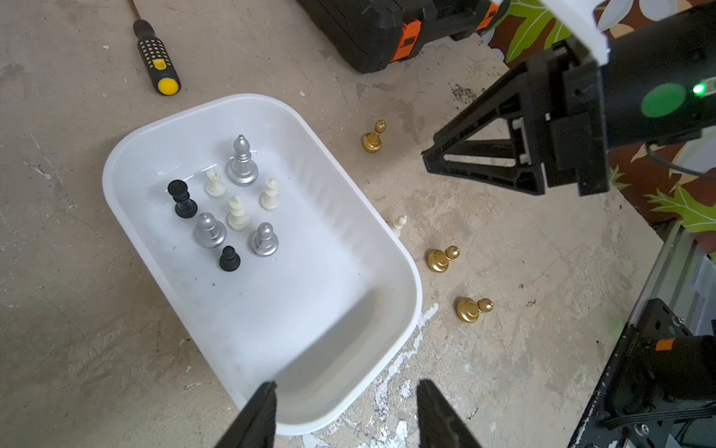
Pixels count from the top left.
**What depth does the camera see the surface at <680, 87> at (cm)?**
14.4 centimeters

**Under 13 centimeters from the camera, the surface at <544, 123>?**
no

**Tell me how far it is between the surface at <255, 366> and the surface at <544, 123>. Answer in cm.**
25.7 centimeters

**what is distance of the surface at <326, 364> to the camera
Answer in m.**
0.251 meters

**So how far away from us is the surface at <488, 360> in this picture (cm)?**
30.9 centimeters

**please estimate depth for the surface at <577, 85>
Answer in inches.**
5.6 inches

